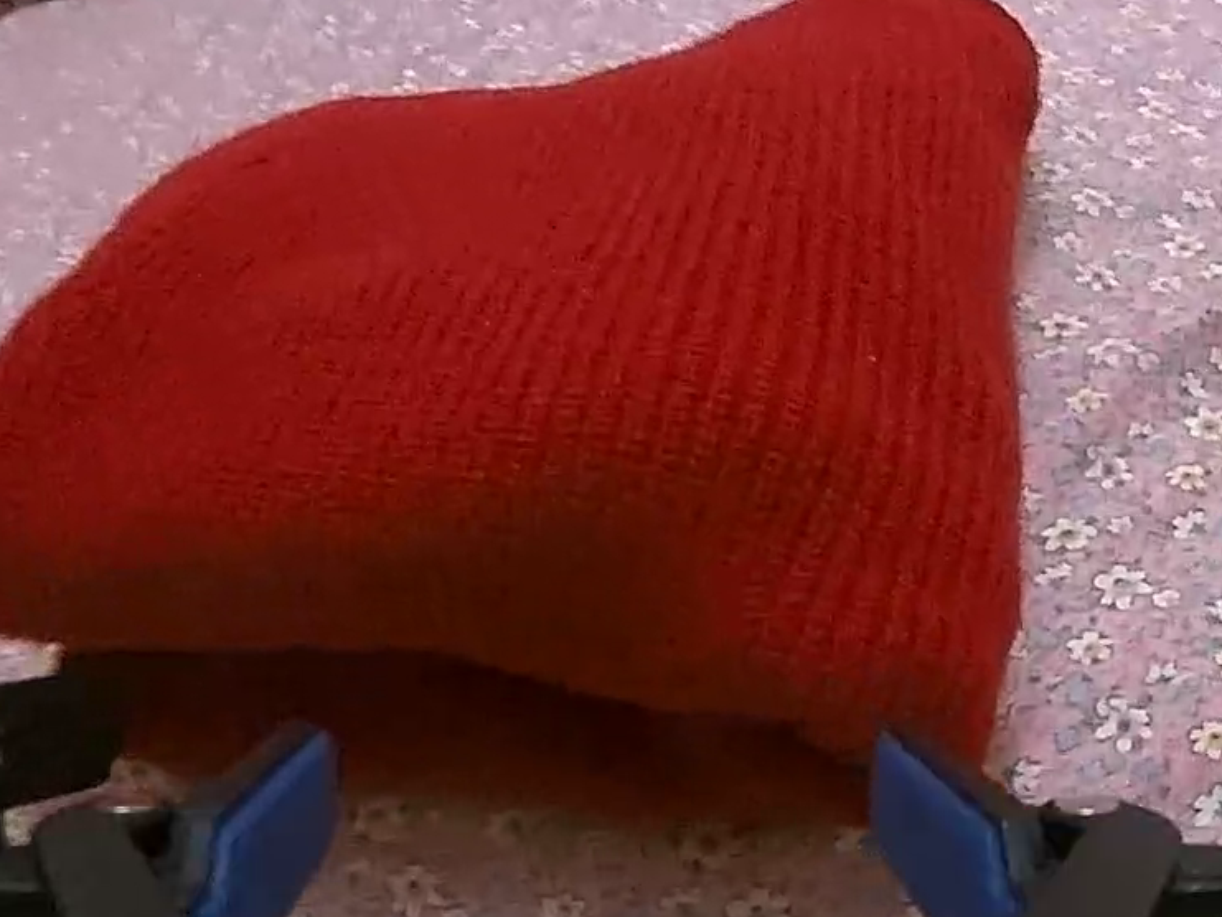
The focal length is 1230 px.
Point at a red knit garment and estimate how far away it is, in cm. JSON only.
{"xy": [571, 442], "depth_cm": 18.8}
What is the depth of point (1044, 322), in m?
0.305
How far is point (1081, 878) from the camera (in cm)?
8.0
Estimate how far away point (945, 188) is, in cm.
24.8
